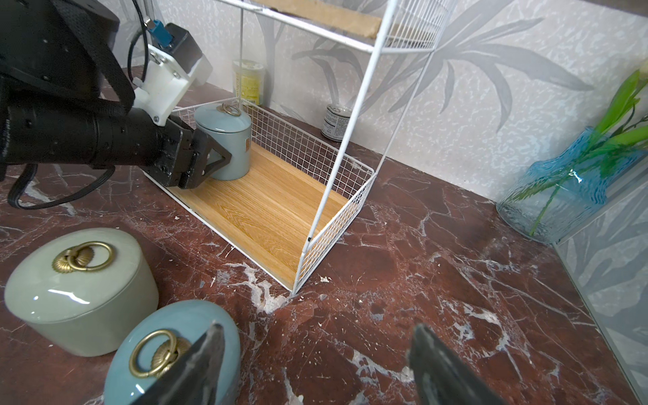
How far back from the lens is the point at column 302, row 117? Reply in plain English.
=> The depth of the point at column 302, row 117 is 25.9 inches.
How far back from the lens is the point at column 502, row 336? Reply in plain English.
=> The depth of the point at column 502, row 336 is 11.8 inches.
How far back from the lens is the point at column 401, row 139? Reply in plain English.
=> The depth of the point at column 401, row 139 is 23.4 inches.
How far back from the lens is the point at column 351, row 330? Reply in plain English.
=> The depth of the point at column 351, row 330 is 10.4 inches.
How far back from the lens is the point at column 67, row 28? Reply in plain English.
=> The depth of the point at column 67, row 28 is 5.8 inches.
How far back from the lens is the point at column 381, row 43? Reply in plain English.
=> The depth of the point at column 381, row 43 is 4.5 inches.
